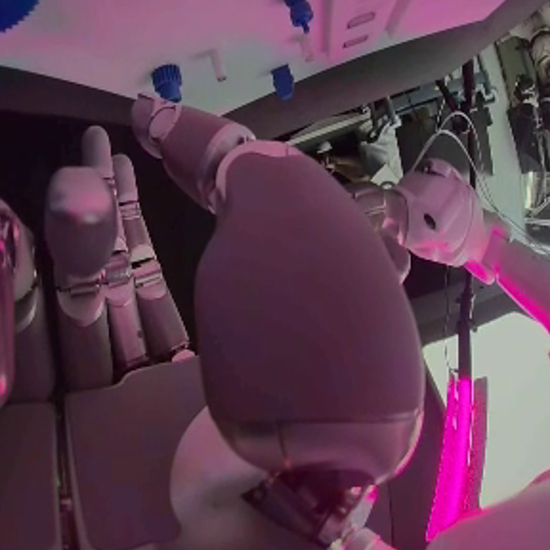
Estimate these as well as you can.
Is the spot at pixel (x=25, y=33) nearer the camera than the spot at pixel (x=180, y=8), or is it the reverse? Use a full sentence.
Measured from the camera, the closer of the spot at pixel (x=25, y=33) and the spot at pixel (x=180, y=8) is the spot at pixel (x=25, y=33).

Depth to the spot at pixel (x=205, y=62), please. Use a full sentence.
Looking through the camera, the spot at pixel (x=205, y=62) is about 15.7 centimetres away.

Out of the spot at pixel (x=342, y=96) and the spot at pixel (x=237, y=100), which one is the farther away? Use a full sentence.
Given the spot at pixel (x=342, y=96) and the spot at pixel (x=237, y=100), the farther one from the lens is the spot at pixel (x=342, y=96).

Out of the spot at pixel (x=18, y=14) and the spot at pixel (x=327, y=73), which is closer in? Use a full sentence.
Of the spot at pixel (x=18, y=14) and the spot at pixel (x=327, y=73), nearest the camera position is the spot at pixel (x=18, y=14).

